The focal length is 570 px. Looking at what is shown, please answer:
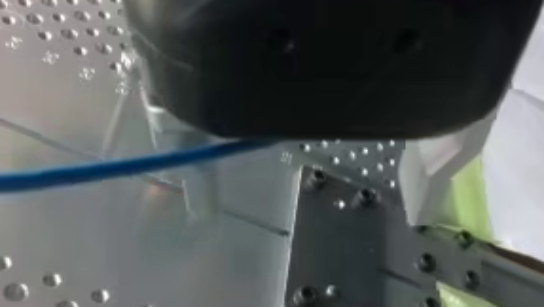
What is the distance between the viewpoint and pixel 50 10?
13.27 inches

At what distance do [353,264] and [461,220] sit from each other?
4.11 inches

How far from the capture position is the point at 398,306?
0.295m

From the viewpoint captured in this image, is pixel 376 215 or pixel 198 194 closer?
pixel 198 194

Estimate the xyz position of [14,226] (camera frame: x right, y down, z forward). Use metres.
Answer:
(-0.107, 0.030, 0.238)

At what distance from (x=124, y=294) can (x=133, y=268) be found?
0.014 m

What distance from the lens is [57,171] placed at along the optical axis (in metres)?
0.261

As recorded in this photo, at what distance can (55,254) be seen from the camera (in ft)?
0.778

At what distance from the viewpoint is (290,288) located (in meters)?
0.268

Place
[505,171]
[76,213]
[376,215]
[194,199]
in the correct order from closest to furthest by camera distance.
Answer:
[76,213] → [194,199] → [376,215] → [505,171]

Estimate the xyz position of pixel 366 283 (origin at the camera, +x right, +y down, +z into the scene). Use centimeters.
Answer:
(4.9, 6.7, 29.2)

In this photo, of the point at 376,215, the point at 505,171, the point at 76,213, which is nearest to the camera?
the point at 76,213

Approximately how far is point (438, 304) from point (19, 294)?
0.207 metres

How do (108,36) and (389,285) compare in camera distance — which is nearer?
(389,285)

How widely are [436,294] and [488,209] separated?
0.100 metres

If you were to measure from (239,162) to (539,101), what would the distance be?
337 mm

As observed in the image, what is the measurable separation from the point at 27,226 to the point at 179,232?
0.217 feet

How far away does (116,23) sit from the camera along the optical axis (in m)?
0.354

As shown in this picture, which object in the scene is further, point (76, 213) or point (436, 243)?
point (436, 243)

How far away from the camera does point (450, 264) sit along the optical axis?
1.092 ft

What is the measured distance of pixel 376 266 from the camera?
0.304m

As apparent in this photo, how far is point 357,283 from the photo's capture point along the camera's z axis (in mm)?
289

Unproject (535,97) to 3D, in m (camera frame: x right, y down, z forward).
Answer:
(0.239, -0.050, 0.530)
